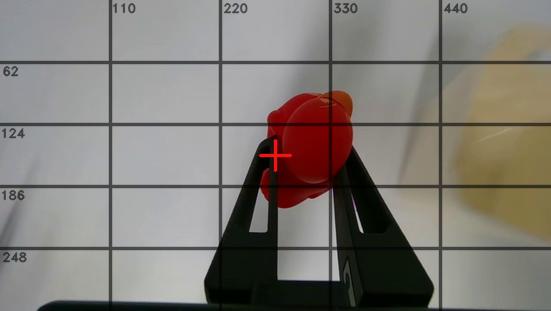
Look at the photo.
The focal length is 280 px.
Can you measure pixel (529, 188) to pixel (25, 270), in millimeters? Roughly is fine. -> 542 mm
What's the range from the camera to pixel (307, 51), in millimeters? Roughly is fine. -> 343 mm
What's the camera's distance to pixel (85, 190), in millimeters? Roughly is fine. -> 325 mm
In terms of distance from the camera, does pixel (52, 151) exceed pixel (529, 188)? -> Yes
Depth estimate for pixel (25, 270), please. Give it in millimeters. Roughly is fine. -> 308 mm
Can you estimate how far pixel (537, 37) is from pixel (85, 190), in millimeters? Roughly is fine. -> 554 mm
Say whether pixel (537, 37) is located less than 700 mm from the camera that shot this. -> Yes
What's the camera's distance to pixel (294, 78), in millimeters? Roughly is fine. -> 336 mm
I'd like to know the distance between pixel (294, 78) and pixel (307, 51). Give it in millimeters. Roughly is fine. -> 39 mm
